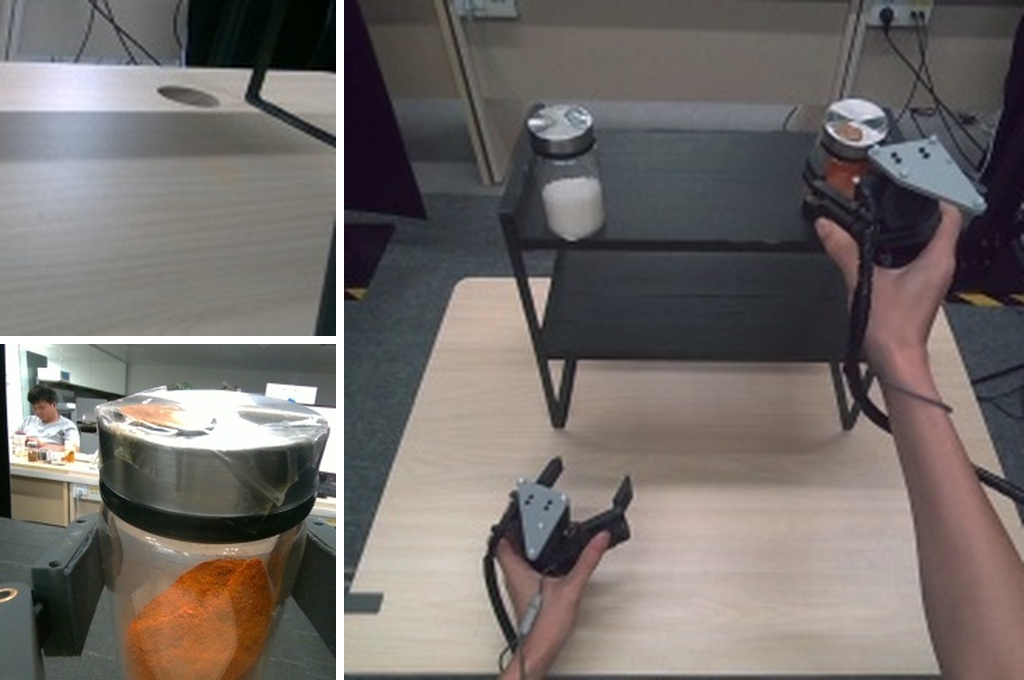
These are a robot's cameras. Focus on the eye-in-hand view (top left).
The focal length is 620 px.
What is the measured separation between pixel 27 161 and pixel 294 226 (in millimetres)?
155

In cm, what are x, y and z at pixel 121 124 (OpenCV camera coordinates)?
(-3.7, -3.3, 48.0)

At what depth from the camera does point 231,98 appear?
622 mm

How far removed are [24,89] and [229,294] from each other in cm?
29.4

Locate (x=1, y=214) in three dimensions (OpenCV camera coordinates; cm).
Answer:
(-8.0, 2.3, 29.3)

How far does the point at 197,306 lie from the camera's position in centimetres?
26.7

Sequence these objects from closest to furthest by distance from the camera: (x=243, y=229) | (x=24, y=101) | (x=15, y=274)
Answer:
1. (x=15, y=274)
2. (x=243, y=229)
3. (x=24, y=101)

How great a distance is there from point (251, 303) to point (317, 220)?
12.7 cm

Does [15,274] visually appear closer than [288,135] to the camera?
Yes

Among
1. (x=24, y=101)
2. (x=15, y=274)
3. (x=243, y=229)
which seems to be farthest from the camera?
(x=24, y=101)

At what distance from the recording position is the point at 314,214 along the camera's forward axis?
1.306 ft

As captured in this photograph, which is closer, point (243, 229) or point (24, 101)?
point (243, 229)

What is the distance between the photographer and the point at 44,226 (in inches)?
11.58

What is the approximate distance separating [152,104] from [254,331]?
0.321 m

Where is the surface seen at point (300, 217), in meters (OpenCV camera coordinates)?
(0.073, 0.029, 0.389)

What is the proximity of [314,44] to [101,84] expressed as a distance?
96.8cm

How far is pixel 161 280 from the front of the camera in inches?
10.88

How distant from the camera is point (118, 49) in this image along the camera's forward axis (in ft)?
5.380

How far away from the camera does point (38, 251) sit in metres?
0.271

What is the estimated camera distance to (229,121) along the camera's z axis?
1.793 feet

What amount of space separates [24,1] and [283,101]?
3.154ft

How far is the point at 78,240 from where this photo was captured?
0.947 feet
